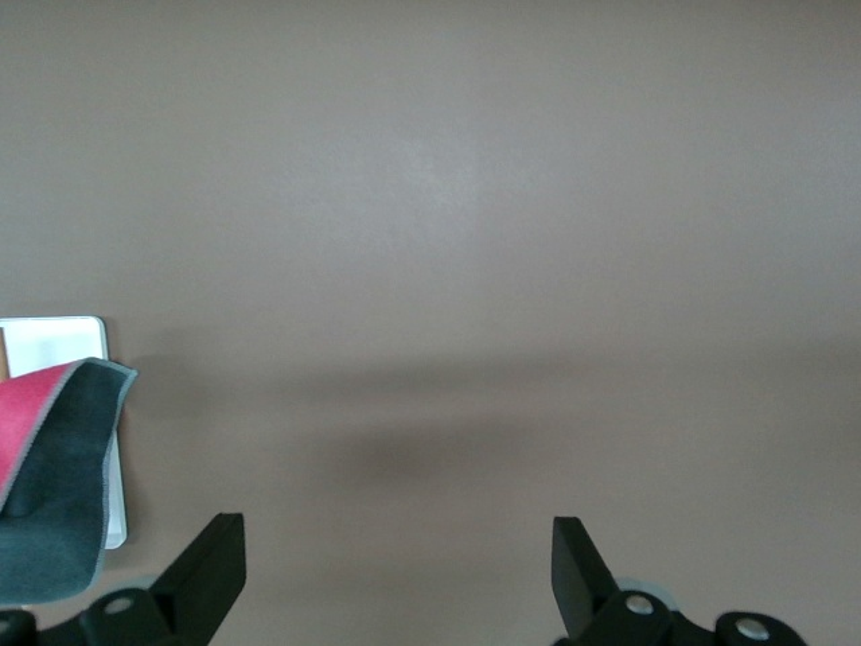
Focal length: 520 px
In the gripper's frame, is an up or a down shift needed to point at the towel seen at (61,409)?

down

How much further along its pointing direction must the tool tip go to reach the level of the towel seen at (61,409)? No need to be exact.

0.30 metres

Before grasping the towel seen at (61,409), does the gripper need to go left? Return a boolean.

true

